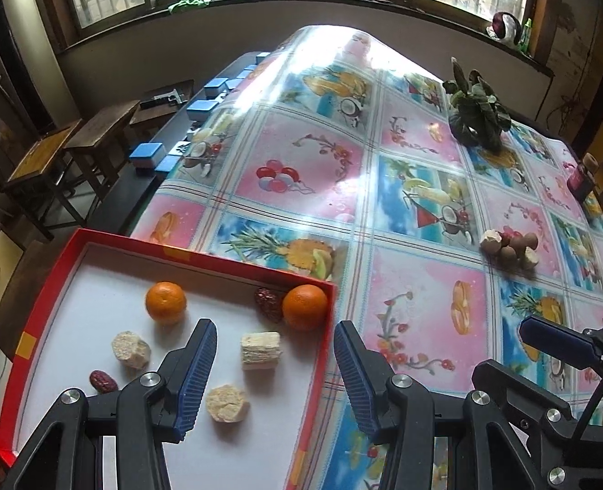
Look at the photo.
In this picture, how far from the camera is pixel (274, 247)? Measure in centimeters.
It's 26.3 centimeters away.
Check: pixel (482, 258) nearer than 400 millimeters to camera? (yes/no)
yes
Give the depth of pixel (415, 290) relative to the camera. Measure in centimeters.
Estimated at 24.1 centimeters.
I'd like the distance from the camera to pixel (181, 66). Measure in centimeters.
Estimated at 117.8 centimeters.
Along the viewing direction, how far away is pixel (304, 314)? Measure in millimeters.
It's about 196 millimeters away.
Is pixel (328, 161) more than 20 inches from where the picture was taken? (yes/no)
no
